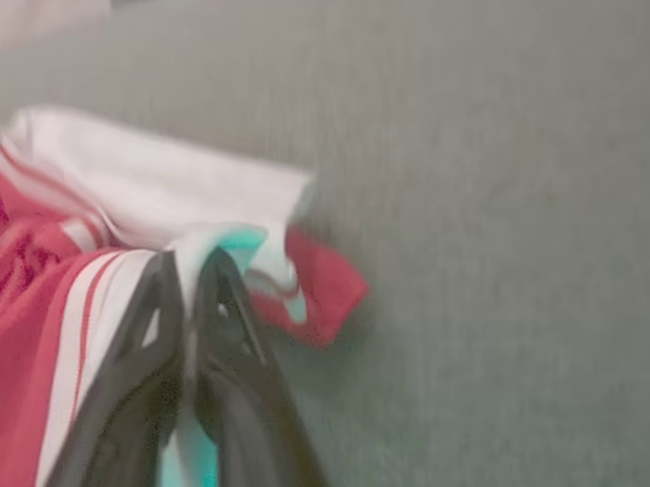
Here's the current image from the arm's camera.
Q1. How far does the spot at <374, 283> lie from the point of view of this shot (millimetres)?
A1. Its depth is about 208 millimetres.

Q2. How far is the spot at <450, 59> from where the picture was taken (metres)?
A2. It's roughly 0.26 metres from the lens.

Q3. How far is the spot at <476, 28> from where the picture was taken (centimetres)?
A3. I'd estimate 27 centimetres.

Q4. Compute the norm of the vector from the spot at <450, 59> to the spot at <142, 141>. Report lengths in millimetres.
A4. It comes to 131 millimetres.

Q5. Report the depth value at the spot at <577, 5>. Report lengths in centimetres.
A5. About 26 centimetres from the camera.

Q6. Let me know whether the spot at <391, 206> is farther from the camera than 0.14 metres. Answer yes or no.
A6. Yes

